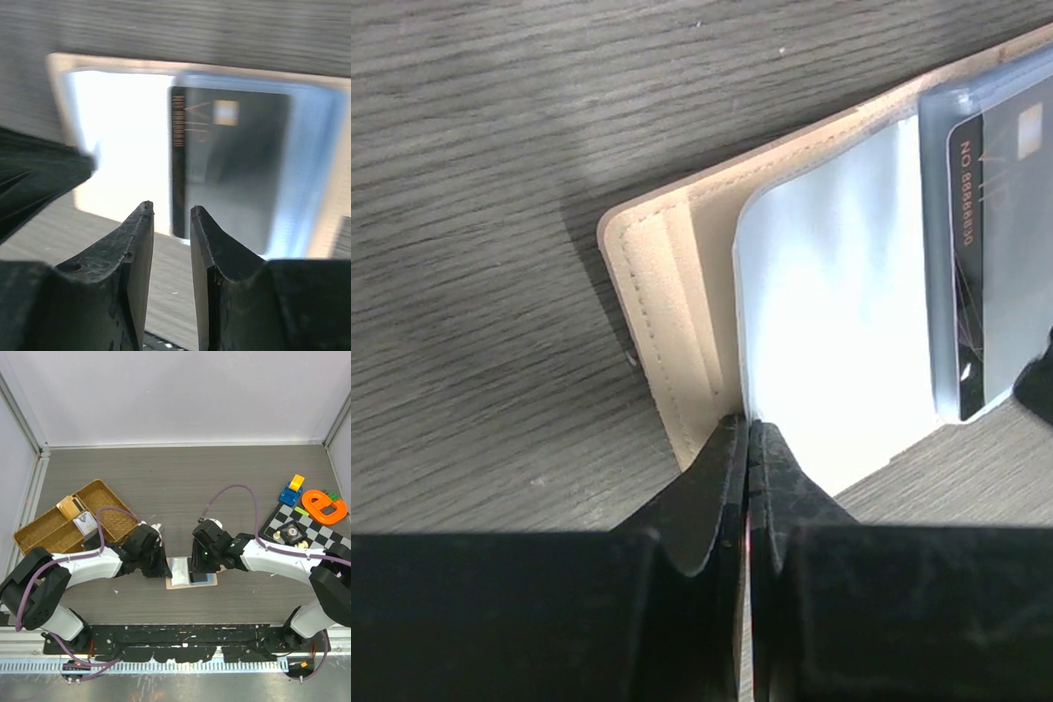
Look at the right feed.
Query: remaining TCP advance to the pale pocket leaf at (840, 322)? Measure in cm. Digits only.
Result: 2.1
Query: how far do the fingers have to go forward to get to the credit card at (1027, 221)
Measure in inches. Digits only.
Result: 1.9
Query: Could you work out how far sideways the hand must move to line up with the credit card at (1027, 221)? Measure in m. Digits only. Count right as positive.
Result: +0.073
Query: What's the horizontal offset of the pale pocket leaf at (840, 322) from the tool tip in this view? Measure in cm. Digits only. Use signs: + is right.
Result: +2.3
